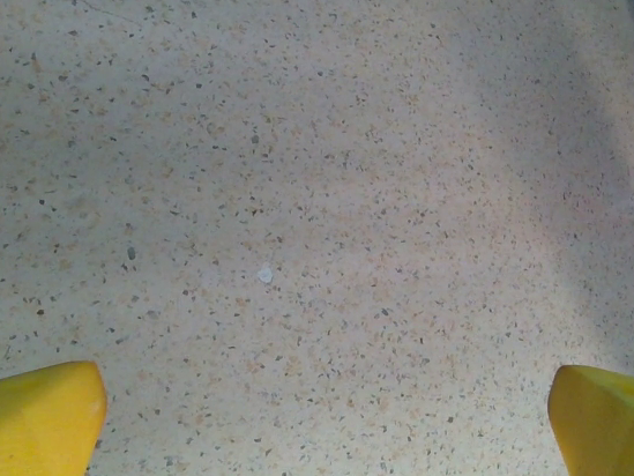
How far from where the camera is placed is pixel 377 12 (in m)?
0.29

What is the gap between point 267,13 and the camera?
0.829ft

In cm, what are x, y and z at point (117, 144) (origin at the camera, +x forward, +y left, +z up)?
(20.4, 9.1, 4.3)

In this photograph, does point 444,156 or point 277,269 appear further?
point 444,156

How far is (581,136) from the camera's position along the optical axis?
0.37 metres

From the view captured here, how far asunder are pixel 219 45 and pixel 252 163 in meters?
0.07

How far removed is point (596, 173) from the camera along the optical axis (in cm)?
37.1

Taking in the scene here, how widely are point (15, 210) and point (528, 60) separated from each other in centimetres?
36.8

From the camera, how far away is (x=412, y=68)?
11.67 inches

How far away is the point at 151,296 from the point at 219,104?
0.334ft

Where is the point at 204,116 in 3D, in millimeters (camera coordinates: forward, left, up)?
(225, 57, 61)

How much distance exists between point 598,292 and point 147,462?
1.083 ft

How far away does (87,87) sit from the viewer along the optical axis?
20.2cm

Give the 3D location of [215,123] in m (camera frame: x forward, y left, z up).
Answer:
(0.227, 0.052, 0.058)

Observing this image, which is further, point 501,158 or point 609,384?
point 501,158

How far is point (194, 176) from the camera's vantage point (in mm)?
217

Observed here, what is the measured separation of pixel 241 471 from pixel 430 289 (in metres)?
0.14

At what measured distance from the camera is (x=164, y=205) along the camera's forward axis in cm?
20.8

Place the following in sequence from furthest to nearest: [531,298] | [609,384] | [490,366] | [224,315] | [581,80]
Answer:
[581,80], [531,298], [490,366], [224,315], [609,384]

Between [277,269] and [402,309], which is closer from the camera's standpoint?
[277,269]

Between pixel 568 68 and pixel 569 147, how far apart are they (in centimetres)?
7.8

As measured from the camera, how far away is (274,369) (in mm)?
218

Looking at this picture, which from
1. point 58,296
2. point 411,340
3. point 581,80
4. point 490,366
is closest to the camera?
point 58,296
